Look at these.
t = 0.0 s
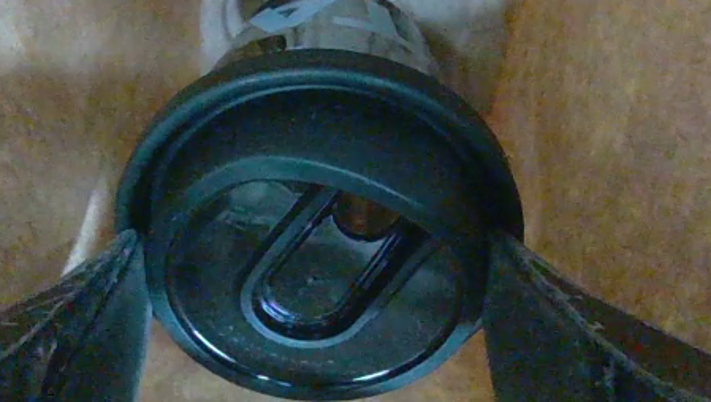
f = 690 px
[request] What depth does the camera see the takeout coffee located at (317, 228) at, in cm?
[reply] 13.6
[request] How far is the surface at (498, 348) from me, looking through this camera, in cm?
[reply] 13.4
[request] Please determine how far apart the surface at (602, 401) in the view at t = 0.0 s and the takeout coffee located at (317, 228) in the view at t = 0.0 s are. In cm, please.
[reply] 6.6
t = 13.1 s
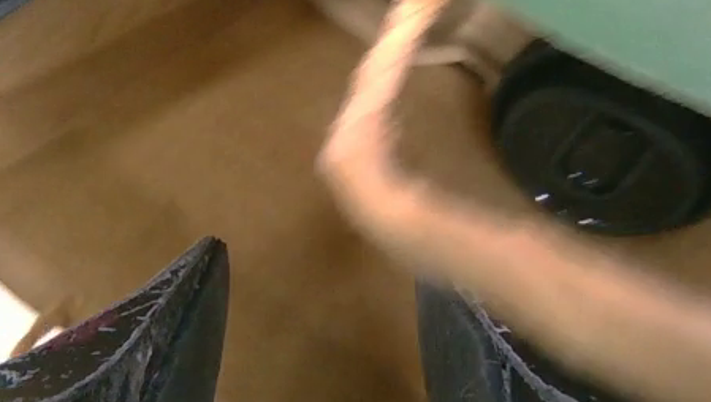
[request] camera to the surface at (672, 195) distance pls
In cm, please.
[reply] 23.3
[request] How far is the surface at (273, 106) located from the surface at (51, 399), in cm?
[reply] 17.6
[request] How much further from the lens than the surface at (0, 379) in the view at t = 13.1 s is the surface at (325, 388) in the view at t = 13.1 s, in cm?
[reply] 10.1
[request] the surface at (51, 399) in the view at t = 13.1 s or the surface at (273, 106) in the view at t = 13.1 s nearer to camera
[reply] surface at (51, 399) in the view at t = 13.1 s
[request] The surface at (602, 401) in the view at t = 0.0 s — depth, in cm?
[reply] 8.6
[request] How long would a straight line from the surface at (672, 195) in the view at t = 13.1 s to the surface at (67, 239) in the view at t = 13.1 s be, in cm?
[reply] 19.0
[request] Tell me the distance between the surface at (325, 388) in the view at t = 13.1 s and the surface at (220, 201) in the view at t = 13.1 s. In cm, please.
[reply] 6.4
